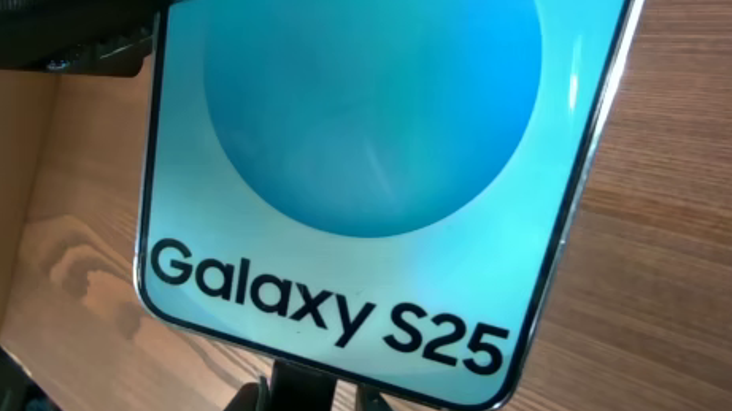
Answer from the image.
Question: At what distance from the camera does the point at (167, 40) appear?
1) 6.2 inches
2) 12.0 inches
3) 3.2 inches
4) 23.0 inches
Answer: 3) 3.2 inches

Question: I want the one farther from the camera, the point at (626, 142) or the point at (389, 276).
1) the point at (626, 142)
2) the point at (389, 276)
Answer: 1) the point at (626, 142)

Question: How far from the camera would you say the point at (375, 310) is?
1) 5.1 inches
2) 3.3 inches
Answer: 2) 3.3 inches

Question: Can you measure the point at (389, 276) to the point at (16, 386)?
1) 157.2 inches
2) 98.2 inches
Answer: 2) 98.2 inches

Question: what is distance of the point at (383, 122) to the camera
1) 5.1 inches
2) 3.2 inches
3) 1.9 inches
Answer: 2) 3.2 inches

